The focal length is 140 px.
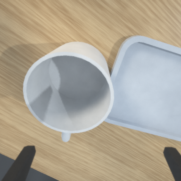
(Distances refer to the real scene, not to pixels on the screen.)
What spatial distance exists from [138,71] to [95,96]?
0.228 ft

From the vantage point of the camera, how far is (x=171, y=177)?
295mm

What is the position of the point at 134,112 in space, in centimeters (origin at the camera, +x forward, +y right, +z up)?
(22.7, 7.1, -3.5)

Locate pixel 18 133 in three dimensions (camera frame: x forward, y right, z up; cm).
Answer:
(25.9, -12.9, -7.7)

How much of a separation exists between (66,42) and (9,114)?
0.517 feet

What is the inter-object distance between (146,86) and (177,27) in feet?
0.273

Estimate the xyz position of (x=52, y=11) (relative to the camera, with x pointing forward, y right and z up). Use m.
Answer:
(0.175, -0.046, 0.096)

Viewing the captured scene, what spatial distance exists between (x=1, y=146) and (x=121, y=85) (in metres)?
0.253

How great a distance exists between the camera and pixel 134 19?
174 mm

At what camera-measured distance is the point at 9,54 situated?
19.9 centimetres

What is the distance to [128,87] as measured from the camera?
0.209 m

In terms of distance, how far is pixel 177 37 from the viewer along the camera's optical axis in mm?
181

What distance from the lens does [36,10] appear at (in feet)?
0.575

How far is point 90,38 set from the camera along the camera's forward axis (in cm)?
18.6

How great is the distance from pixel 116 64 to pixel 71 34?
0.231ft

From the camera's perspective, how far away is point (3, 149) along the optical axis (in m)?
0.278

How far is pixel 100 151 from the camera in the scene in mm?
271
